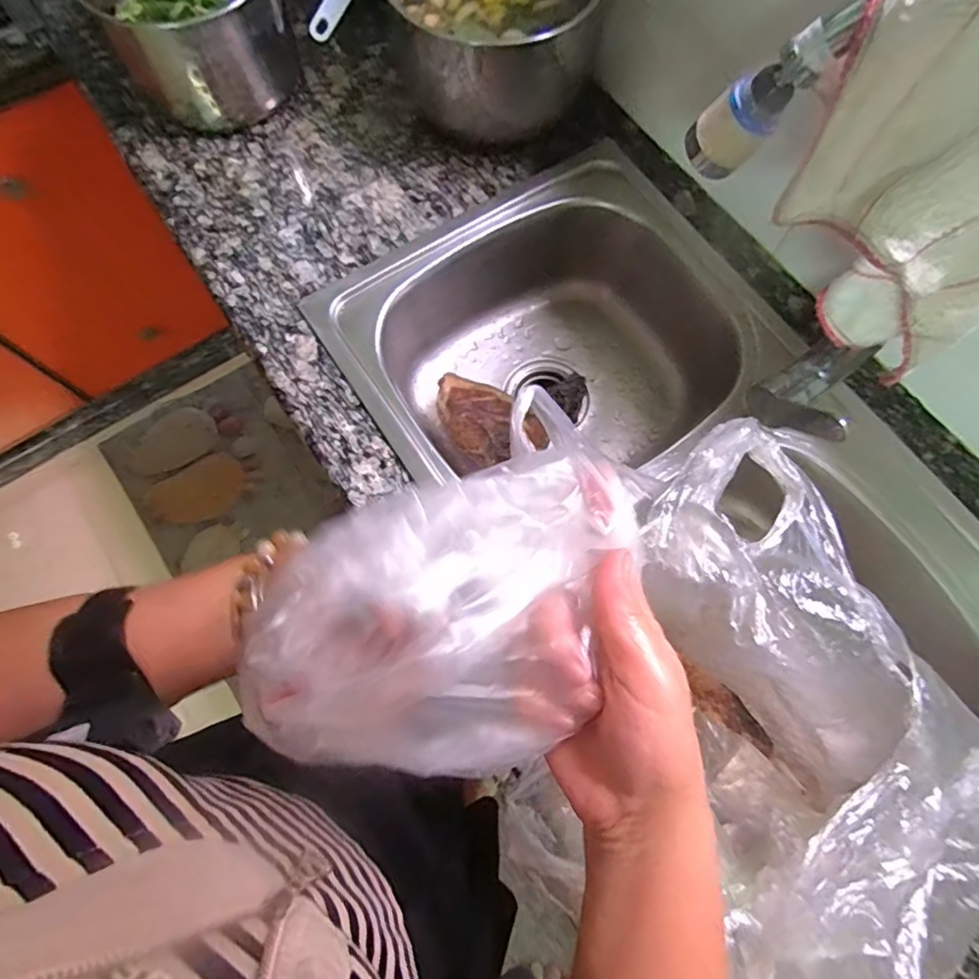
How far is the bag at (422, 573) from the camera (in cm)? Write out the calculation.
Opposite edges: (238, 676), (594, 676)
Real span ≈ 14.6 cm
Span in the image = 594 - 238 = 356 px
Focal length ≈ 550 px
Depth = focal length * real span / span in the image = 550 * 14.6 / 356 = 22.6 cm
